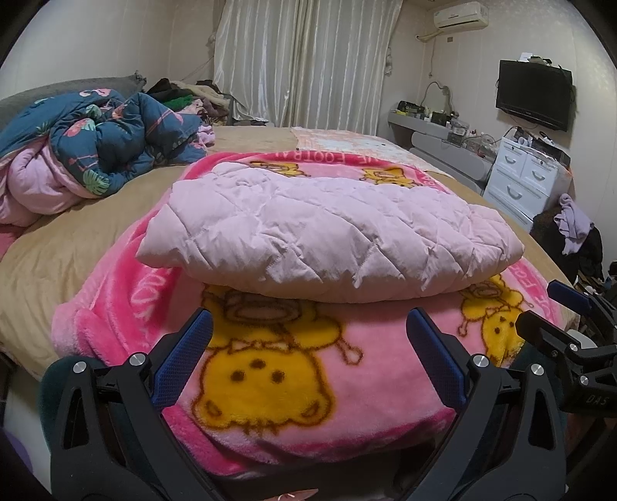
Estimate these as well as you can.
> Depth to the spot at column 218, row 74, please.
205.1 cm
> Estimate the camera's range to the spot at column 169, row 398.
6.4 cm
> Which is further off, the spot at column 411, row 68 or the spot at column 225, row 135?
the spot at column 411, row 68
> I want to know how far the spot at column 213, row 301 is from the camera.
29.2 cm
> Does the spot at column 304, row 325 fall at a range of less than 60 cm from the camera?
yep
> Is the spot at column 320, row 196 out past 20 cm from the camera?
yep
